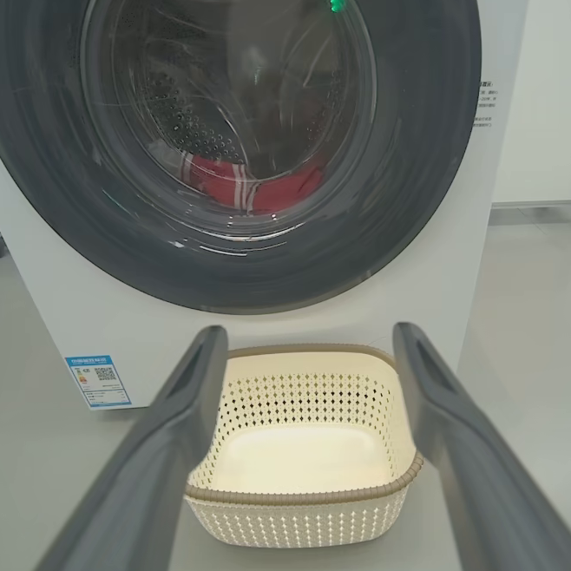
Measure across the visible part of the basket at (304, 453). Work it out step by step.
Physical size ≈ 23.9 cm
Opposite edges: (304, 345), (304, 547)
Size in pixels = 547 − 345 = 202 px
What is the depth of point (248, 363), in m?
0.580
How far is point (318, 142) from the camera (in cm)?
50.0
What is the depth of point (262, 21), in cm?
42.8
